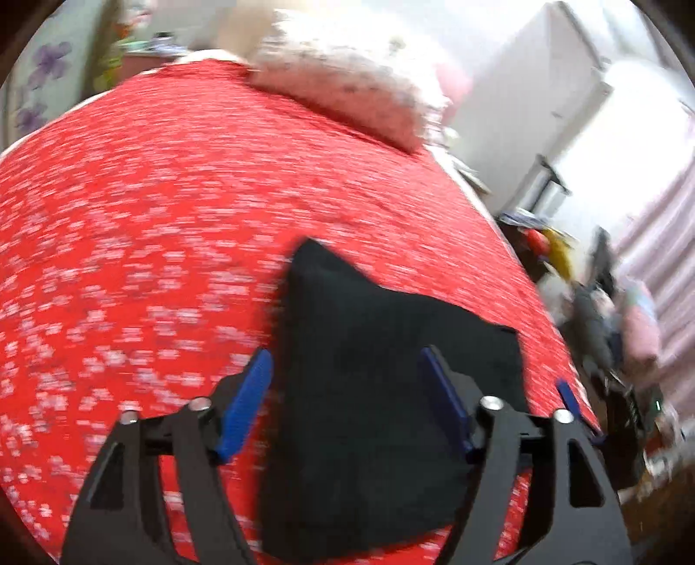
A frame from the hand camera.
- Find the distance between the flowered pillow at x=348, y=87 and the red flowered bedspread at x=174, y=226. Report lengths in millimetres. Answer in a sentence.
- Measured point to point, the flowered pillow at x=348, y=87 and the red flowered bedspread at x=174, y=226 are 794 mm apart.
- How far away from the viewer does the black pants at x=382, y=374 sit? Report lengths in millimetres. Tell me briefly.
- The black pants at x=382, y=374 sit 181 mm from the camera.
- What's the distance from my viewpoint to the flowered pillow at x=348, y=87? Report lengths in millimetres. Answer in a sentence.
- The estimated depth of the flowered pillow at x=348, y=87 from the camera is 719 mm.
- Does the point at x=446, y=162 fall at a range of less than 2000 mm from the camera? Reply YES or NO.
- YES
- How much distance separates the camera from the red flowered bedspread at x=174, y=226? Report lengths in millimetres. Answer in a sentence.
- The image puts the red flowered bedspread at x=174, y=226 at a depth of 229 mm.
